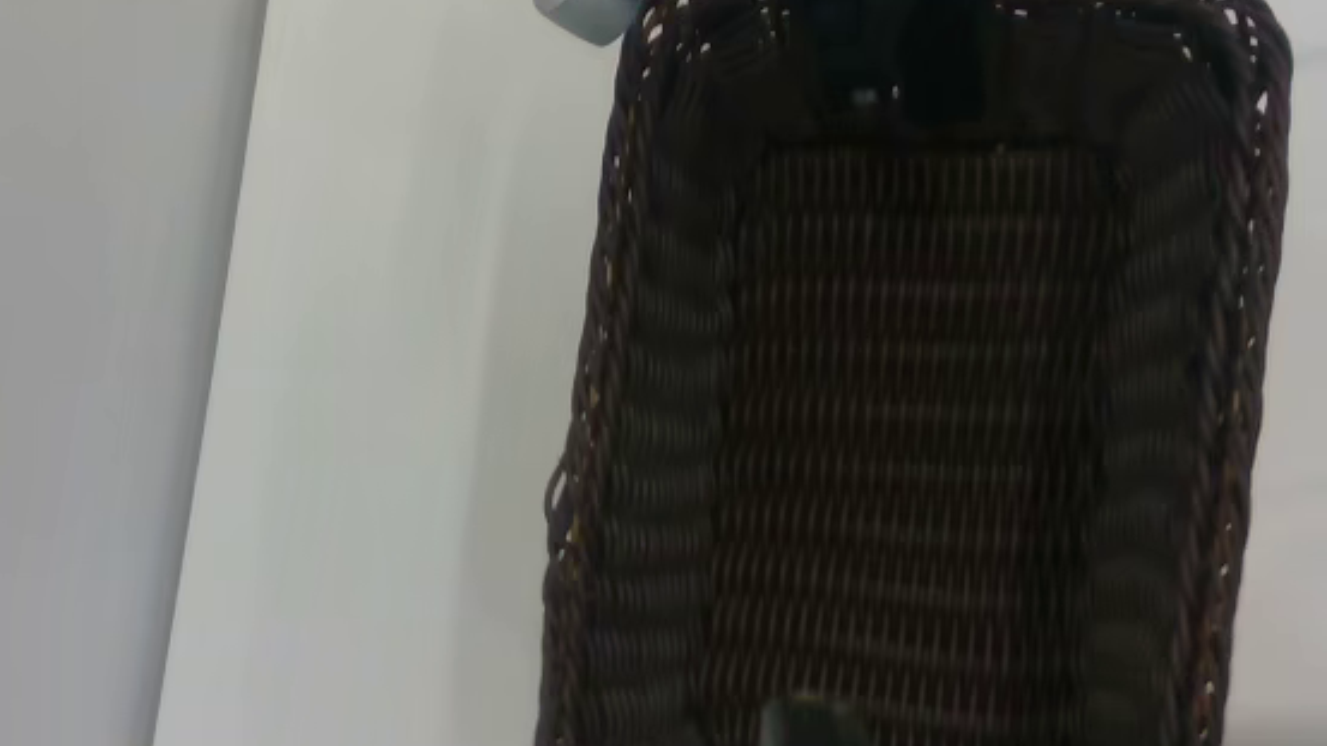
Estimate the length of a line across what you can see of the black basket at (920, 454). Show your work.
Actual span ≈ 21.4 cm
Edge pixels: (571, 403), (1250, 486)
Span in pixels = √((1250 − 571)² + (486 − 403)²) = 684 px
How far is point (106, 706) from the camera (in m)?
0.657
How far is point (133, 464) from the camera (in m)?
0.662
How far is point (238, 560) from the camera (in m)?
0.705
